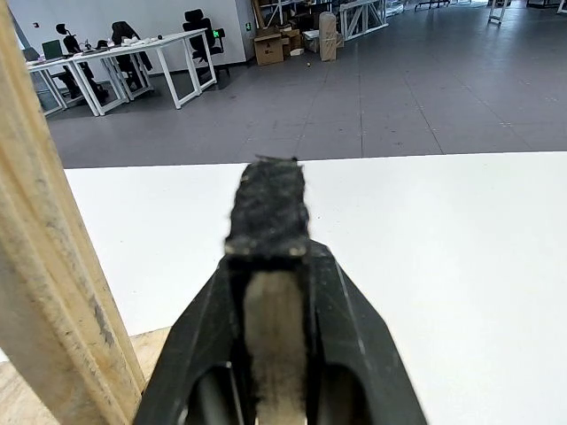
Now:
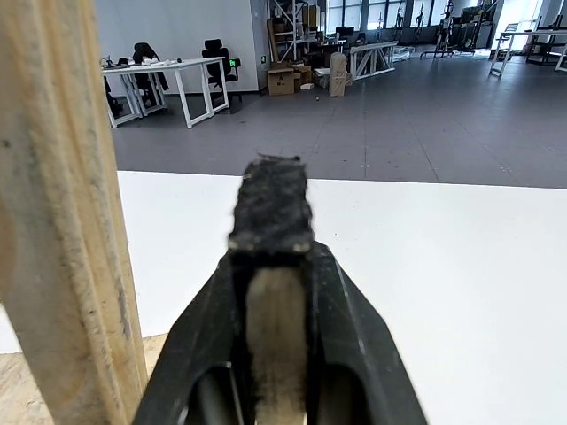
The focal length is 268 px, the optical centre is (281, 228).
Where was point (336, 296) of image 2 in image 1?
on the gripper
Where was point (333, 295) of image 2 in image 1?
on the gripper
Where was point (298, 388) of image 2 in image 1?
on the gripper
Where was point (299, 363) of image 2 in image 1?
on the gripper
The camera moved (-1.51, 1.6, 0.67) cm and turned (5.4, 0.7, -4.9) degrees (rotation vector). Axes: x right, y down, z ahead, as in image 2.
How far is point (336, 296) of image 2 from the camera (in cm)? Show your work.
Match in image 1: it moves with the camera, so can't triangulate
Depth ≈ 6.8 cm
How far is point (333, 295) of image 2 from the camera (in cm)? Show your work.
Match in image 1: it moves with the camera, so can't triangulate
Depth ≈ 6.8 cm
